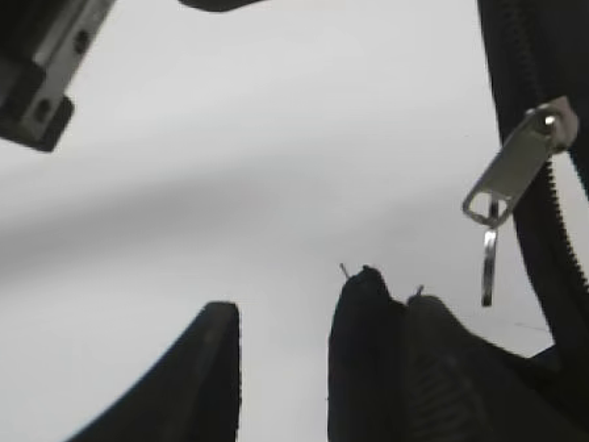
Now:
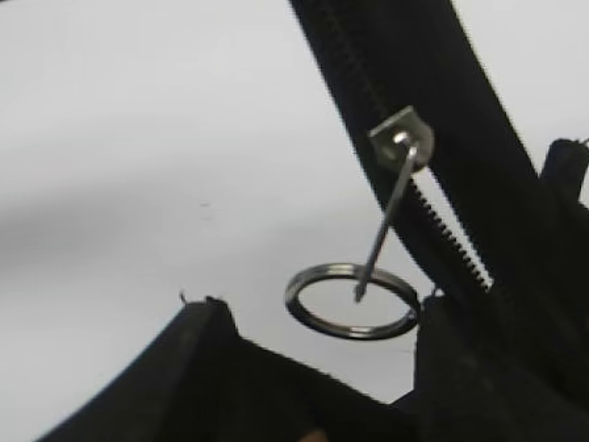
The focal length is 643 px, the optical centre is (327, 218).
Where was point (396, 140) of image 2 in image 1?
[547, 122]
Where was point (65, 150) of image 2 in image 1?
[194, 138]
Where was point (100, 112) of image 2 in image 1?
[224, 103]
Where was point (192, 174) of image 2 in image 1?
[309, 159]
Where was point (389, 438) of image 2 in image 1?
[524, 378]
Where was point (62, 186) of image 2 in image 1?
[193, 170]
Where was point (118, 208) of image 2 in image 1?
[243, 190]
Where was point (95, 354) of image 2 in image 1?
hidden
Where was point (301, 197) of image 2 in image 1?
[411, 181]
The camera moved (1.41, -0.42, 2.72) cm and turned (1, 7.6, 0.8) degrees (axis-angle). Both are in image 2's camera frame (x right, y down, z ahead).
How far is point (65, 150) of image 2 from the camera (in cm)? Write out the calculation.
Same point in image 1: (194, 138)
Lens distortion: small
Without the rotation = (194, 138) rotated by (-1, -7.6, -0.8) degrees = (101, 149)
Parallax in x = 101 - 65 = 36 px
Pixels from centre = 101 - 327 = -226 px
Depth = (focal length * move right - pixels from centre * move ahead) / parallax = (643 * 1.41 - (-226) * 2.72) / 36 = (906.63 - (-614.72)) / 36 = 1521.35 / 36 = 42.3 cm
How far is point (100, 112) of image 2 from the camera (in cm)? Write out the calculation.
Same point in image 1: (224, 103)
Lens distortion: small
Without the rotation = (224, 103) rotated by (-1, -7.6, -0.8) degrees = (133, 113)
Parallax in x = 133 - 100 = 33 px
Pixels from centre = 133 - 327 = -194 px
Depth = (focal length * move right - pixels from centre * move ahead) / parallax = (643 * 1.41 - (-194) * 2.72) / 33 = (906.63 - (-527.68)) / 33 = 1434.31 / 33 = 43.5 cm
